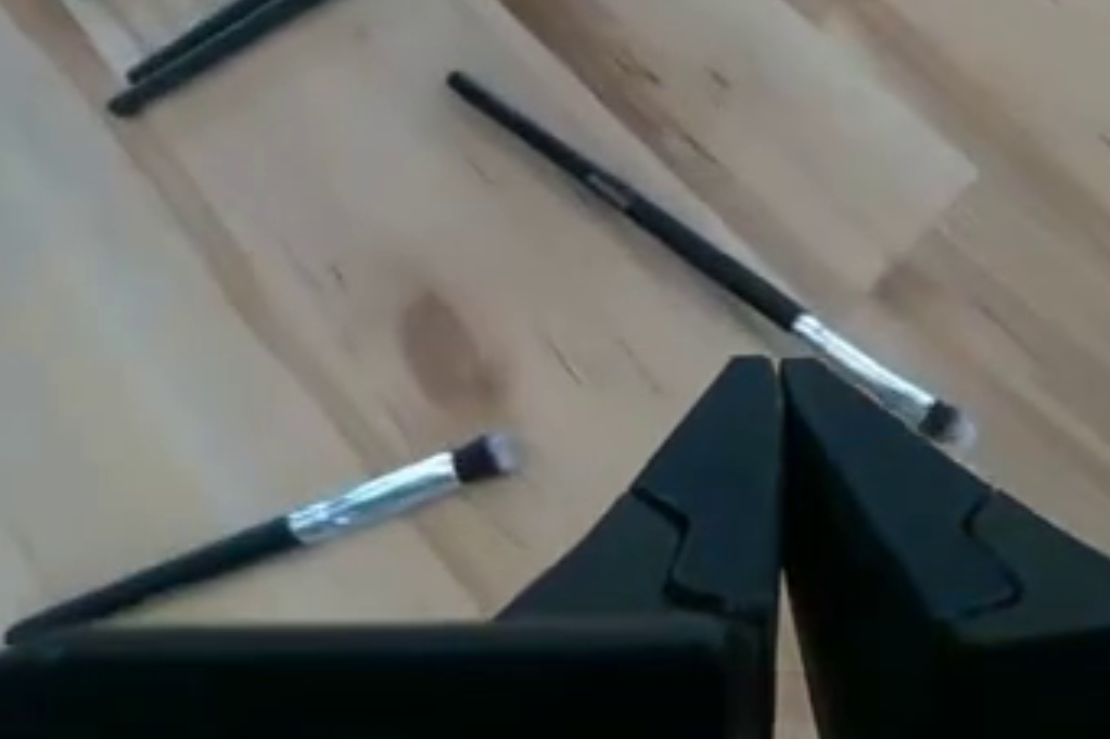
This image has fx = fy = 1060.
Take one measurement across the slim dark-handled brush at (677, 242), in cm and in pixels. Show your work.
Physical size: about 14.1 cm
Endpoints: (450, 87), (968, 442)
Size in the image = sqrt((968 - 450)^2 + (442 - 87)^2) = 628 px
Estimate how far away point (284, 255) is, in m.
0.256
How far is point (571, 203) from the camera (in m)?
0.237
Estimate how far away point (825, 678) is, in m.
0.085
